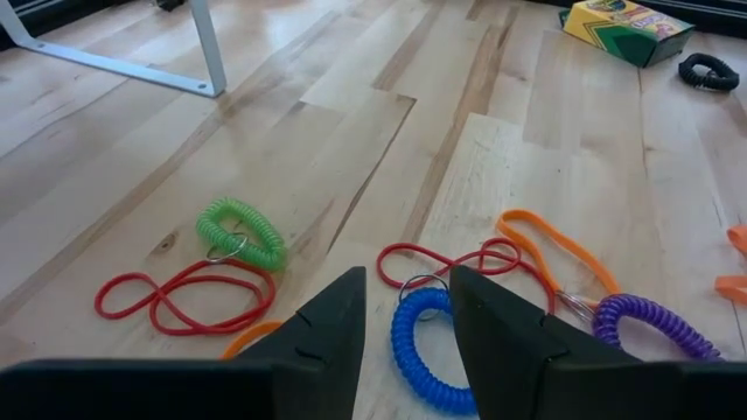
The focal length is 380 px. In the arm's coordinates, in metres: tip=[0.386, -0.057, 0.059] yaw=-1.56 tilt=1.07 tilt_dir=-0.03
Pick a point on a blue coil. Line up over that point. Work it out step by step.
Blue coil: at (452, 398)
Going straight down, the gripper lands at: (388, 371)
Error right in the picture ≈ 0.025 m
Error up in the picture ≈ -0.013 m
Picture right, in the arm's axes = (cos(yaw), sin(yaw)) = (cos(-1.56), sin(-1.56)) = (0.011, -1.000)
Picture up, in the arm's axes = (-sin(yaw), cos(yaw)) = (1.000, 0.011)
Move = error right × picture right + error up × picture up = 0.025 × (0.011, -1.000) + (-0.013) × (1.000, 0.011) = (-0.013, -0.025) m
Goal = tip + move = (0.386, -0.057) + (-0.013, -0.025) = (0.373, -0.082) m
Distance to move = √((-0.013)² + (-0.025)²) = 0.028 m
Lined up before moving (within 0.02 m)? 0.028 ≥ 0.02, so no
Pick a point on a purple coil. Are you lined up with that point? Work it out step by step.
Purple coil: at (619, 305)
Going straight down, the gripper lands at: (388, 371)
Error right in the picture ≈ 0.109 m
Error up in the picture ≈ 0.028 m
Picture right, in the arm's axes = (cos(yaw), sin(yaw)) = (cos(-1.56), sin(-1.56)) = (0.011, -1.000)
Picture up, in the arm's axes = (-sin(yaw), cos(yaw)) = (1.000, 0.011)
Move = error right × picture right + error up × picture up = 0.109 × (0.011, -1.000) + 0.028 × (1.000, 0.011) = (0.029, -0.109) m
Goal = tip + move = (0.386, -0.057) + (0.029, -0.109) = (0.415, -0.166) m
Distance to move = √(0.029² + (-0.109)²) = 0.113 m
Lined up (within 0.02 m)? 0.113 ≥ 0.02, so no
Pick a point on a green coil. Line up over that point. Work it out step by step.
Green coil: at (265, 256)
Going straight down, the gripper lands at: (388, 371)
Error right in the picture ≈ -0.064 m
Error up in the picture ≈ 0.056 m
Picture right, in the arm's axes = (cos(yaw), sin(yaw)) = (cos(-1.56), sin(-1.56)) = (0.011, -1.000)
Picture up, in the arm's axes = (-sin(yaw), cos(yaw)) = (1.000, 0.011)
Move = error right × picture right + error up × picture up = -0.064 × (0.011, -1.000) + 0.056 × (1.000, 0.011) = (0.055, 0.065) m
Goal = tip + move = (0.386, -0.057) + (0.055, 0.065) = (0.441, 0.008) m
Distance to move = √(0.055² + 0.065²) = 0.085 m
Lined up before moving (within 0.02 m)? 0.085 ≥ 0.02, so no
